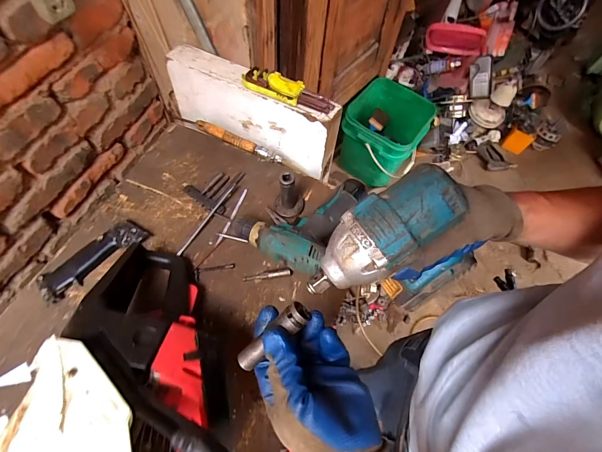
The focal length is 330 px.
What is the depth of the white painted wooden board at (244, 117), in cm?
67.9
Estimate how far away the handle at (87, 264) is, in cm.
56.1
